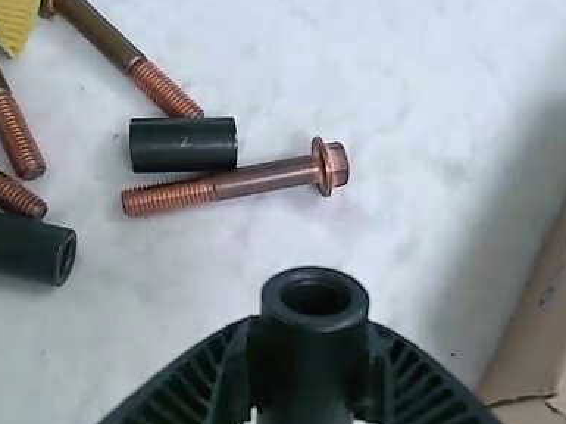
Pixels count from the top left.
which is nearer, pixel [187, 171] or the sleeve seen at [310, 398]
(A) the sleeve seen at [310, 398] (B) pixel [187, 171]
(A)
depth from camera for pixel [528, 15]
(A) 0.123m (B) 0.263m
(B)
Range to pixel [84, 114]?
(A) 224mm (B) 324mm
(A)
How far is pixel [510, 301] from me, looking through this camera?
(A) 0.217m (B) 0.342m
(A)
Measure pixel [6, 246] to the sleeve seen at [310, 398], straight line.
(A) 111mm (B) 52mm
(A)
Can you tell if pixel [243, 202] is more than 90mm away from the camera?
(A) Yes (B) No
(A)
